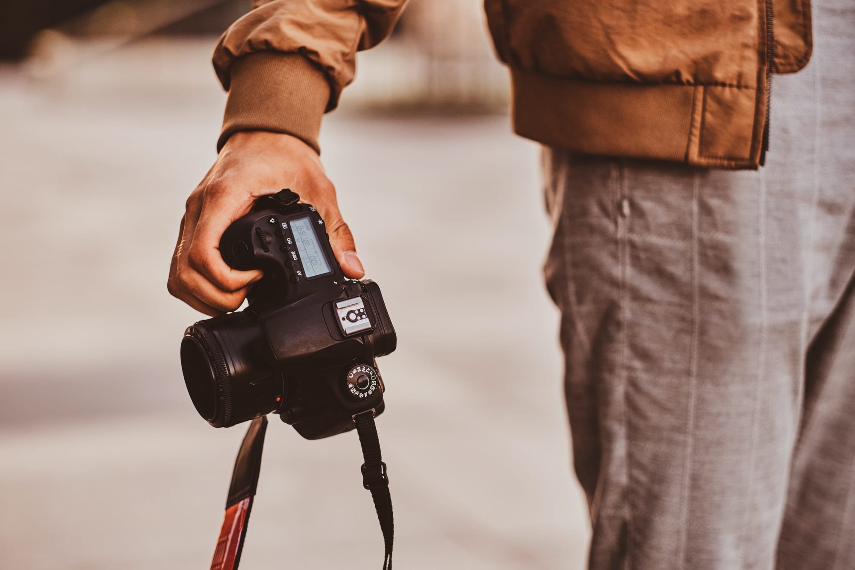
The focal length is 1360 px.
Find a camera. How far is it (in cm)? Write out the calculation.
Position in the image: (290, 330)
Edges: (288, 190), (303, 436)
Apparent span = sqrt((303 - 288)**2 + (436 - 190)**2) = 246 px
Real span ~ 14.5 cm
Depth = focal length * real span / apparent span = 1360 * 14.5 / 246 = 80.2 cm
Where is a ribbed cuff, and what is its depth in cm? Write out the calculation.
Position in the image: (275, 97)
Edges: (228, 98), (328, 96)
Apparent span = sqrt((328 - 228)**2 + (98 - 96)**2) = 100 px
Real span ~ 6.2 cm
Depth = focal length * real span / apparent span = 1360 * 6.2 / 100 = 84.3 cm
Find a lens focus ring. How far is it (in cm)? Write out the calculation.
Position in the image: (213, 381)
Edges: (196, 323), (219, 426)
Apparent span = sqrt((219 - 196)**2 + (426 - 323)**2) = 106 px
Real span ~ 6.1 cm
Depth = focal length * real span / apparent span = 1360 * 6.1 / 106 = 78.3 cm
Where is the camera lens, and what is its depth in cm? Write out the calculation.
Position in the image: (229, 370)
Edges: (210, 318), (247, 419)
Apparent span = sqrt((247 - 210)**2 + (419 - 318)**2) = 108 px
Real span ~ 6.3 cm
Depth = focal length * real span / apparent span = 1360 * 6.3 / 108 = 79.3 cm
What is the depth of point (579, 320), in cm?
87.1
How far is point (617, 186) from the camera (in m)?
0.845
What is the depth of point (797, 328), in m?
0.836
